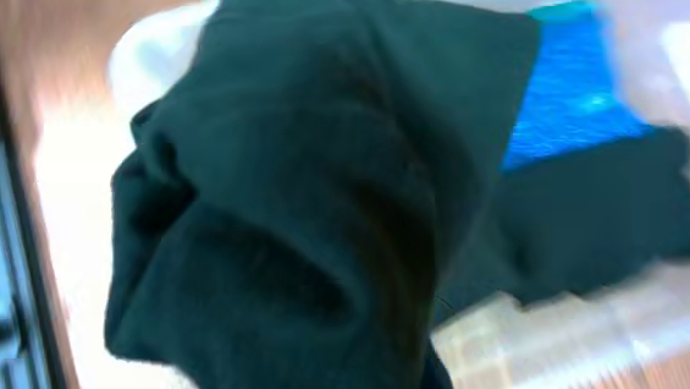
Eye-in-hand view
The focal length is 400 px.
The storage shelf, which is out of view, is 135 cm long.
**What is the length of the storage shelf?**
The storage shelf is 135 cm long.

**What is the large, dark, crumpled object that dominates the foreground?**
It is a piece of dark fabric.

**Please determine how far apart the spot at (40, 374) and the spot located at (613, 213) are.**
0.470 m

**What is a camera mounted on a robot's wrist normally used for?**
Viewing the objects being handled

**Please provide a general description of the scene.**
A large piece of dark, crumpled fabric fills much of the foreground. Behind it are a bright blue item and more dark material, resting among pale, blurred surroundings. The image is out of focus in many places.

